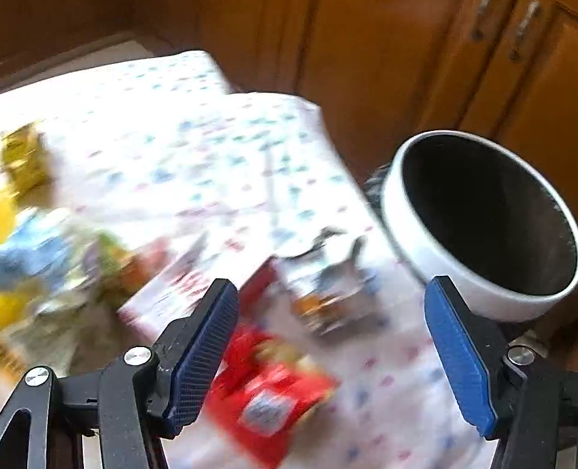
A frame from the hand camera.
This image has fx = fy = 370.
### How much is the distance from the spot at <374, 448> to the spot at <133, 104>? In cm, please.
45.3 cm

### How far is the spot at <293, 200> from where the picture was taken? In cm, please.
29.2 cm

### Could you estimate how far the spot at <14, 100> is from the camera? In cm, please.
40.4 cm

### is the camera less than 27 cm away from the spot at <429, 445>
Yes

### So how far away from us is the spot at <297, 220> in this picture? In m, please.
0.281 m

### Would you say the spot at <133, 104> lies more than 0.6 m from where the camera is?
No

